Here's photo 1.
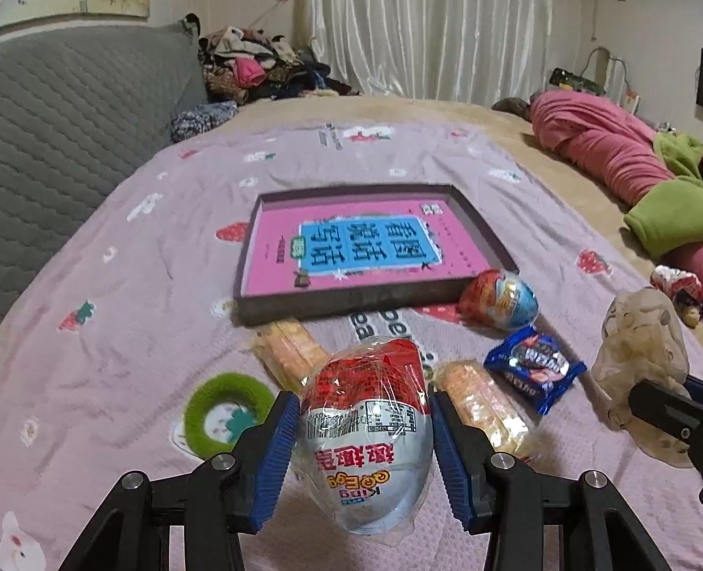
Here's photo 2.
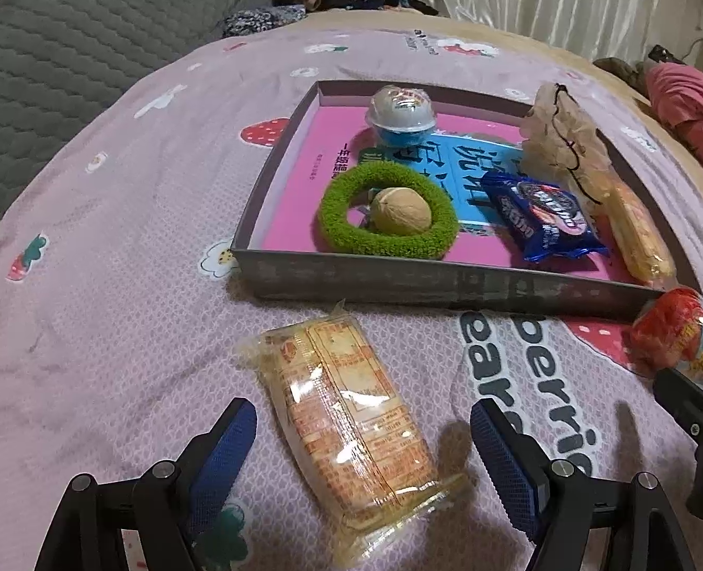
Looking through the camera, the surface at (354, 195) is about 18.4 cm away.
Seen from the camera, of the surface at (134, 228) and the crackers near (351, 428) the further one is the surface at (134, 228).
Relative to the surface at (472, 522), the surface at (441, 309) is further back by 6.6 cm.
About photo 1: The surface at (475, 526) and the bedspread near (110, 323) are 39.0 cm apart.
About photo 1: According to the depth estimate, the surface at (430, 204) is 48.6 cm from the camera.
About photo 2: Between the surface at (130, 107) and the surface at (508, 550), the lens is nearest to the surface at (508, 550).
